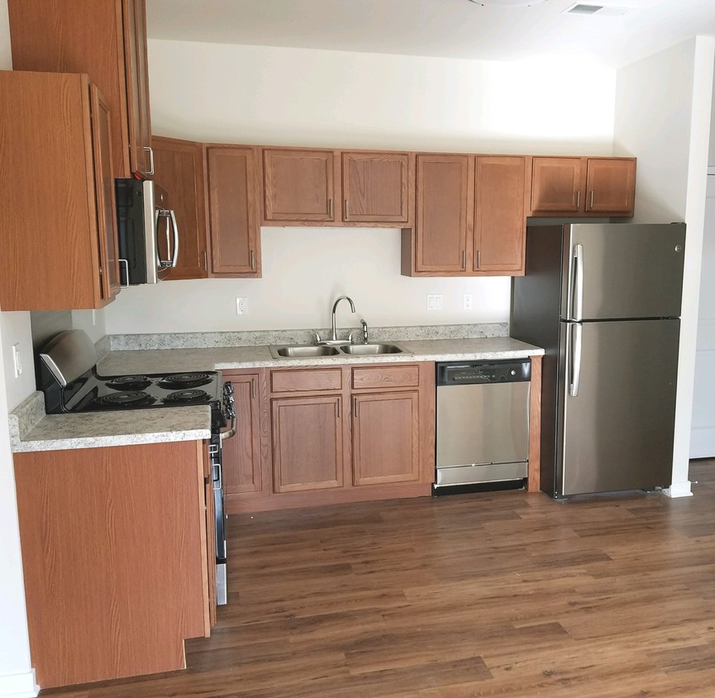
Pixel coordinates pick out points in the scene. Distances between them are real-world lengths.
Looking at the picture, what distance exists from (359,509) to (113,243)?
2.20 m

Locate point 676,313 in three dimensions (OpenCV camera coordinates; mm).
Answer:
(1922, -217, 3873)

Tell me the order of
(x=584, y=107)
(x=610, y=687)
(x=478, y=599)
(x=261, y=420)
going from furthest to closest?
(x=584, y=107), (x=261, y=420), (x=478, y=599), (x=610, y=687)

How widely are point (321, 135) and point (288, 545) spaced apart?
97.7 inches

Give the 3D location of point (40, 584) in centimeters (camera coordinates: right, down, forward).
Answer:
(-110, 81, 223)

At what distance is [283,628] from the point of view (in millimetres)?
2613

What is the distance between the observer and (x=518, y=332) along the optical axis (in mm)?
4367

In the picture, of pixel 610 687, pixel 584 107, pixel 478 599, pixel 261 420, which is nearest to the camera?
pixel 610 687

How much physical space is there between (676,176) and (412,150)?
5.29 feet

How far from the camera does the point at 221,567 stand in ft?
9.00

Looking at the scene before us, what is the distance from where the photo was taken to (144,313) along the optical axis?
399cm

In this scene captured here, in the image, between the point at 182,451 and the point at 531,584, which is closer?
the point at 182,451

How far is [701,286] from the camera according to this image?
4559 mm

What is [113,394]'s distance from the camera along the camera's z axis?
9.29 feet

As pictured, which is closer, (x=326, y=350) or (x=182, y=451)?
(x=182, y=451)

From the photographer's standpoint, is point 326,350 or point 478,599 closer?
point 478,599

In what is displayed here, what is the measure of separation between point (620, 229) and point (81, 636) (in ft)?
10.9

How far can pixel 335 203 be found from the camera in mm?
3846

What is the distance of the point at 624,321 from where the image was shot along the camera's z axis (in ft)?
12.5

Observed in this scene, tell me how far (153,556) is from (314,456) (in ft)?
5.14

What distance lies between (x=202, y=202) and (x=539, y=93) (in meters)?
2.39

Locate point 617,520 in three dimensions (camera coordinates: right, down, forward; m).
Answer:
(1.47, 0.97, 3.65)

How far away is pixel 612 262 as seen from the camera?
3.72 metres
